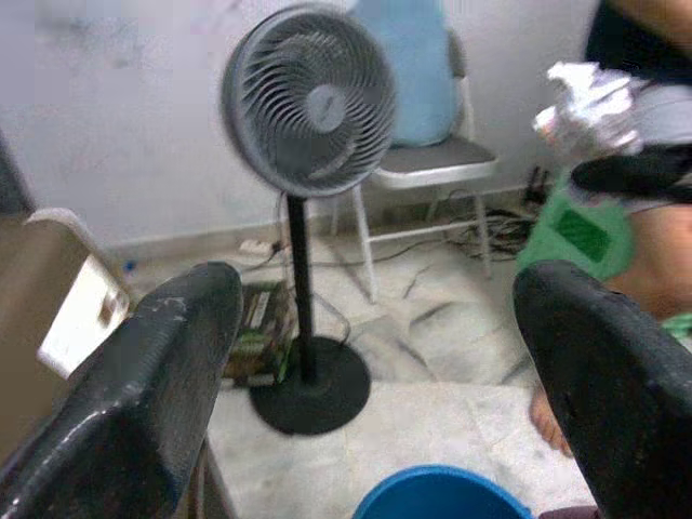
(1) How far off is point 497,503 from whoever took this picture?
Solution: It's 0.601 m away.
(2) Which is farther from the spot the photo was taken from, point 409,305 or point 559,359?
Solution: Point 409,305.
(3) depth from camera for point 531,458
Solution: About 0.906 m.
